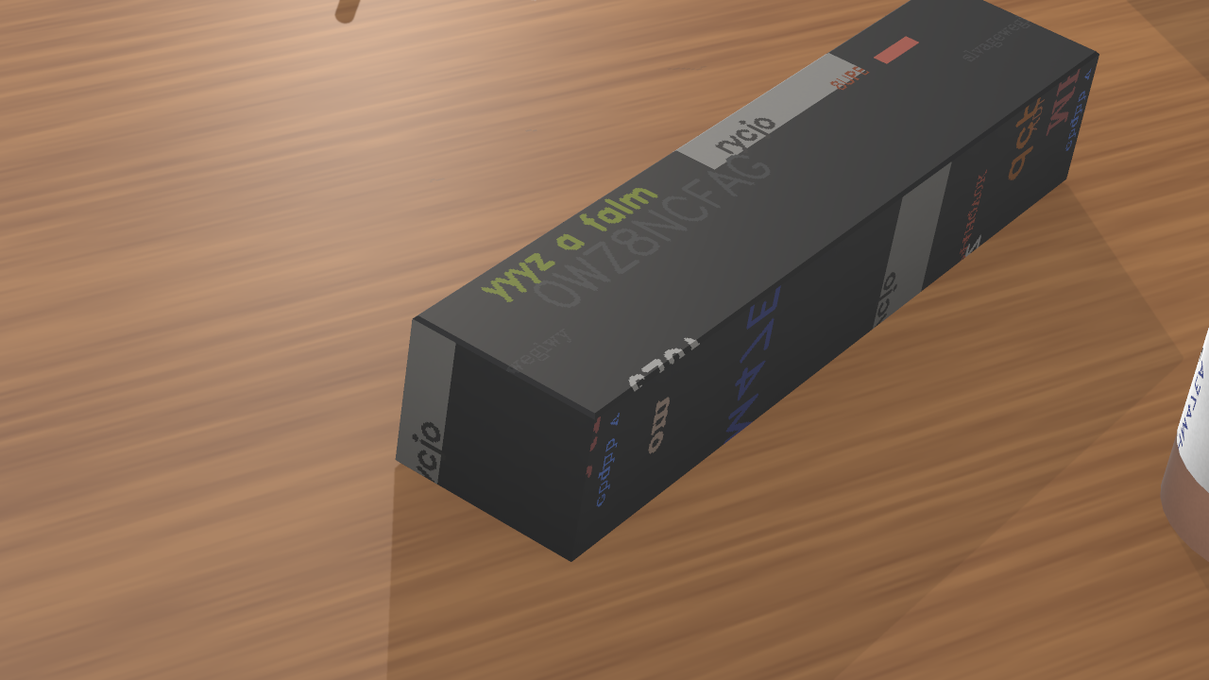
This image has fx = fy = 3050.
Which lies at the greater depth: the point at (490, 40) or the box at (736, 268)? The point at (490, 40).
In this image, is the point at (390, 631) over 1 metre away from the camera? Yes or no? No.
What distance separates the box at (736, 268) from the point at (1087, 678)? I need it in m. 0.111 metres.
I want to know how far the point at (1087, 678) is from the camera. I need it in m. 0.599 metres.
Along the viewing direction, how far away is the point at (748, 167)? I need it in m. 0.665 metres.
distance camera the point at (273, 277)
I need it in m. 0.672 metres.
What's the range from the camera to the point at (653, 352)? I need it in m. 0.604 metres.
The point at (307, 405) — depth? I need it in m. 0.637 metres.
